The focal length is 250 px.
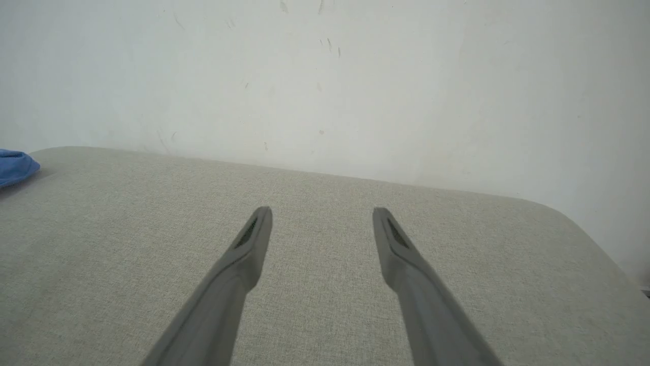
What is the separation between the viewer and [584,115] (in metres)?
0.426

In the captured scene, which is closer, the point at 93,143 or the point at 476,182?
the point at 476,182

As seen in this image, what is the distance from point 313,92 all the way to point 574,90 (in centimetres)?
45.5

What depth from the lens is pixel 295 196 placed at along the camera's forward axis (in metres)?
0.382

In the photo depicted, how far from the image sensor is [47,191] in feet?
1.175

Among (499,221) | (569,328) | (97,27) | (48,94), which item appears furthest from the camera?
(48,94)

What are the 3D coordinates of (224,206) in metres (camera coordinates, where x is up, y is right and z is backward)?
(-0.033, -0.136, -0.346)

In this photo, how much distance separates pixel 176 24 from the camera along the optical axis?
454 mm

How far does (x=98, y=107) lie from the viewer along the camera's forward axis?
0.584 metres

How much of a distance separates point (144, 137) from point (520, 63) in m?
0.800

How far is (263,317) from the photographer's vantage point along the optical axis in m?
0.220

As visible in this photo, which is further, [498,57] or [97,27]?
[97,27]

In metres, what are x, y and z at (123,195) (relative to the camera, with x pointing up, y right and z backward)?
(-0.019, -0.287, -0.354)

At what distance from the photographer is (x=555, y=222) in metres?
0.390

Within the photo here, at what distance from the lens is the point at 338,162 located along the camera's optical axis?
22.19 inches

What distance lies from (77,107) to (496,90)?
0.923 meters

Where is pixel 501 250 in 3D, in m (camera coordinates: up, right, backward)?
(-0.087, 0.230, -0.318)

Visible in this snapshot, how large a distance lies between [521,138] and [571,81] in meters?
0.116

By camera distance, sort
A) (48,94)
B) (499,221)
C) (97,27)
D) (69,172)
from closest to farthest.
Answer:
(499,221) < (69,172) < (97,27) < (48,94)

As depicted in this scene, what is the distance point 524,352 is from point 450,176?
1.239ft

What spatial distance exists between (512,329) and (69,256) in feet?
1.487

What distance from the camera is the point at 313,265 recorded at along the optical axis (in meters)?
0.270

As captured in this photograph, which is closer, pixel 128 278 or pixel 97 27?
pixel 128 278
